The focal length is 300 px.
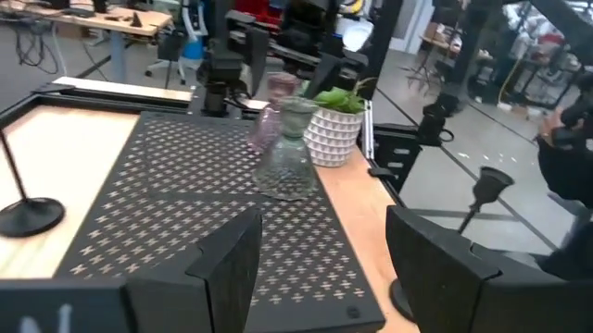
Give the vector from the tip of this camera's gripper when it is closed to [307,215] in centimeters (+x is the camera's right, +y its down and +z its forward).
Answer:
(-0.2, 2.5, 18.0)

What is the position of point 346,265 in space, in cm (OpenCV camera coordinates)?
(3.9, 7.8, 24.6)

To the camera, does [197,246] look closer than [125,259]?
Yes

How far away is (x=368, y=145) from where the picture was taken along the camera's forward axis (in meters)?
0.74

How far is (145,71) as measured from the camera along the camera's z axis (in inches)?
129.60

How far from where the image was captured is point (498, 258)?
0.216 feet

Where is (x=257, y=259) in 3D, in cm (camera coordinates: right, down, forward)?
(-1.4, 3.0, 9.9)

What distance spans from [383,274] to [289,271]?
0.24m

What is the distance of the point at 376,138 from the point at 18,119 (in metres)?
0.80

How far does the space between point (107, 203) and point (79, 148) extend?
373 mm

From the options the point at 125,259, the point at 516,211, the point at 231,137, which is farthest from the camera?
the point at 516,211

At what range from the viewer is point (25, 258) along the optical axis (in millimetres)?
339

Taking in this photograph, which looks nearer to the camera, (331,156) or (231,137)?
(231,137)

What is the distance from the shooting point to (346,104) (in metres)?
0.60

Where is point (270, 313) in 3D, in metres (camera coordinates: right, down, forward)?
(-0.019, 0.095, 0.197)

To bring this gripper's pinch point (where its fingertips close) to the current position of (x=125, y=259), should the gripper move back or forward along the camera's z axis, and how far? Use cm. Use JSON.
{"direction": "forward", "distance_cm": 9.9}

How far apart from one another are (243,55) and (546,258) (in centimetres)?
89.4

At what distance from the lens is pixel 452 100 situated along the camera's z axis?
0.80 meters

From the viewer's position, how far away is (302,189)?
310mm

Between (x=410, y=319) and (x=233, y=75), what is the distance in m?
0.58

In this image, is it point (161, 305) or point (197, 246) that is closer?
point (161, 305)

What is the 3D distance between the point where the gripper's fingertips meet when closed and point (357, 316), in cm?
13.2

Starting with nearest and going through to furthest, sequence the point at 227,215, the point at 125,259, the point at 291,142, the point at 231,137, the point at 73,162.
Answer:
the point at 125,259 → the point at 227,215 → the point at 291,142 → the point at 231,137 → the point at 73,162

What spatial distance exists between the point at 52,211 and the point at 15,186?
0.09 meters

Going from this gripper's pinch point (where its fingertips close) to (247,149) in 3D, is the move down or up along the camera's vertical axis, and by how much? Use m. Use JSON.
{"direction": "up", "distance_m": 0.044}

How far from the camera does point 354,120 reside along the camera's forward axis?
1.980ft

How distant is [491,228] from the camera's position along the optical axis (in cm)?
208.9
